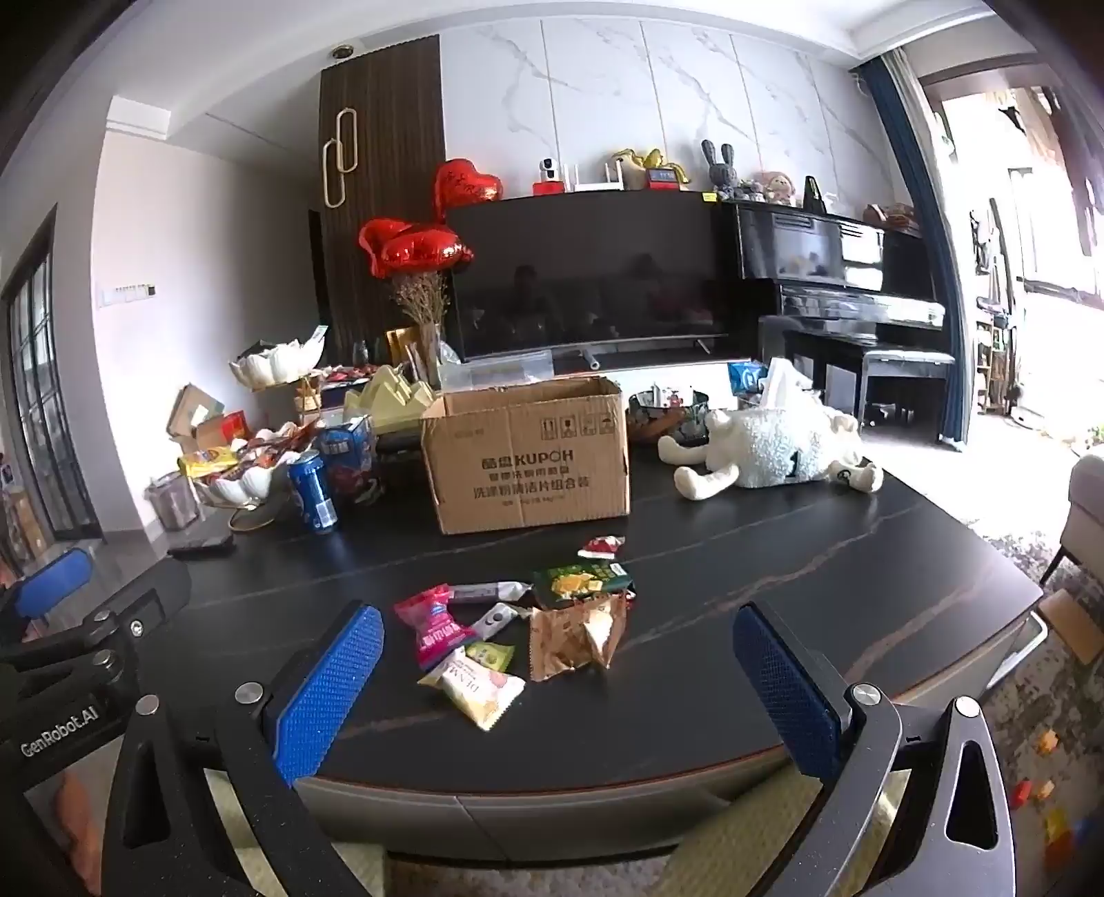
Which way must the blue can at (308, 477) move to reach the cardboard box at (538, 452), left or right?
right
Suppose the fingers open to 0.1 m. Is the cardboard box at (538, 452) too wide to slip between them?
Yes
